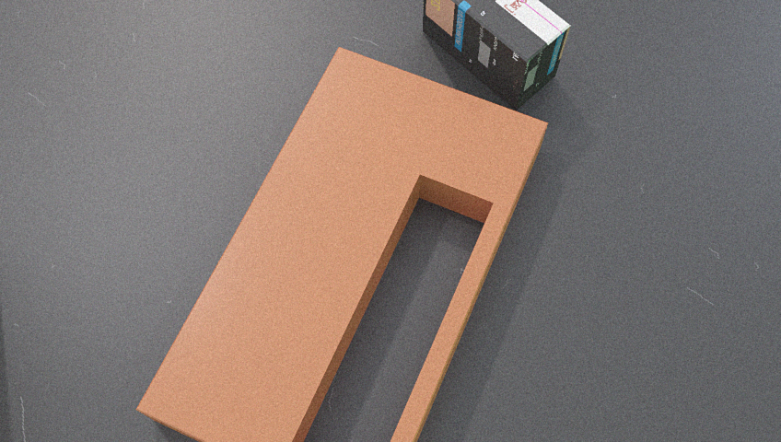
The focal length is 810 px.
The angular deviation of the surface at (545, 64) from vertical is 0°.
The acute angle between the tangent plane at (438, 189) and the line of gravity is 0°.
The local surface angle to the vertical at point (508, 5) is 90°.
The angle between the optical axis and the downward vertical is 23°.
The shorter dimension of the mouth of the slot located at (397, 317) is 1.2 inches.
